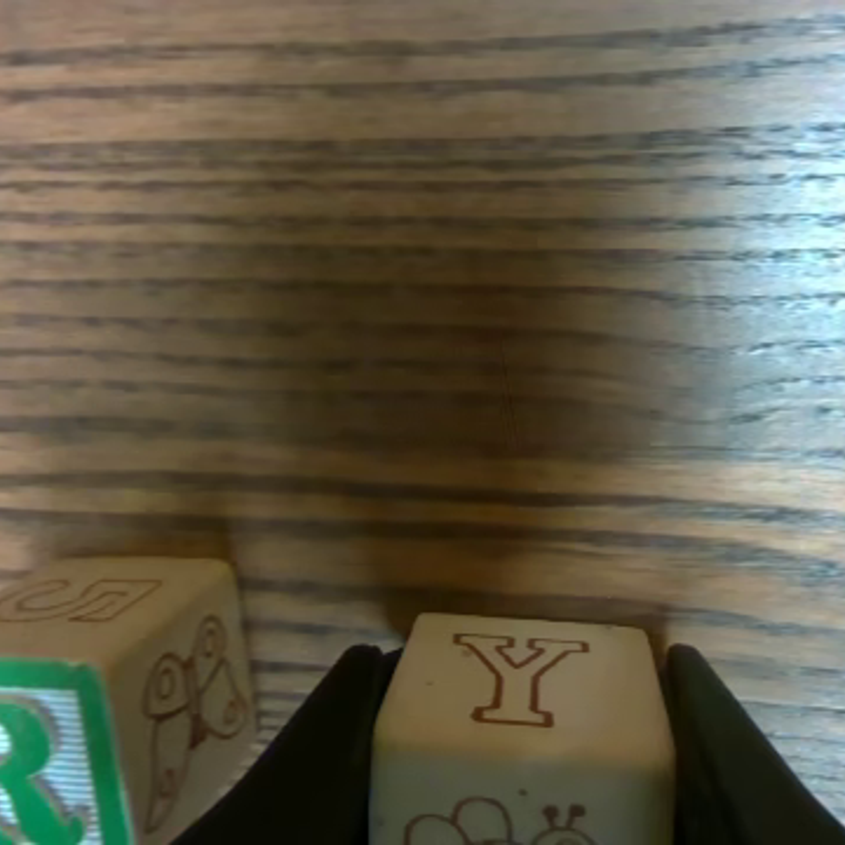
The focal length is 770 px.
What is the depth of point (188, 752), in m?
0.096
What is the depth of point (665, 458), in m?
0.098
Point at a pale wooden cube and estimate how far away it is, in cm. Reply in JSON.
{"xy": [524, 731], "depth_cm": 7.7}
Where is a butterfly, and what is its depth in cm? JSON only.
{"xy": [195, 700], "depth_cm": 9.8}
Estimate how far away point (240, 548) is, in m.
0.109
